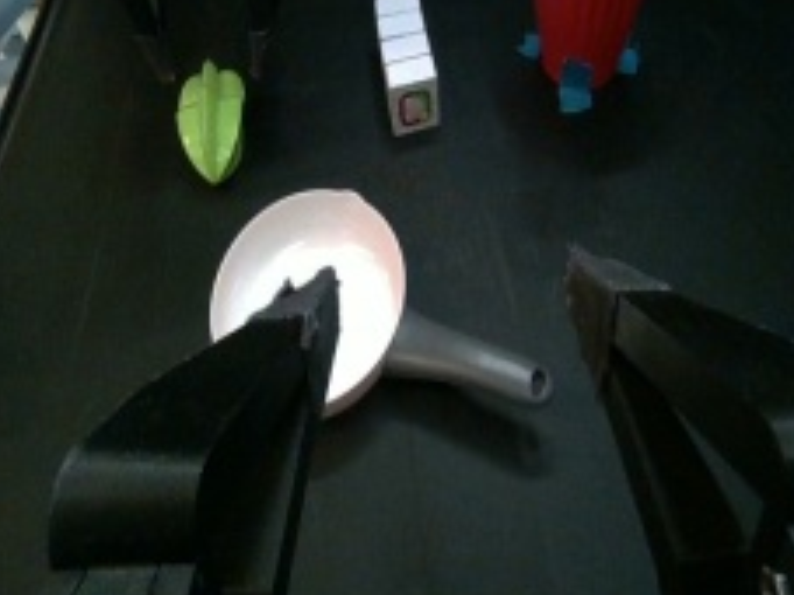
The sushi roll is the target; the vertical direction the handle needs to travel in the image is up.
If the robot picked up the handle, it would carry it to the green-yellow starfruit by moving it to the left in the frame.
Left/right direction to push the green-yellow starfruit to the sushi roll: right.
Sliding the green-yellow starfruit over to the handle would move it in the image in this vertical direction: down.
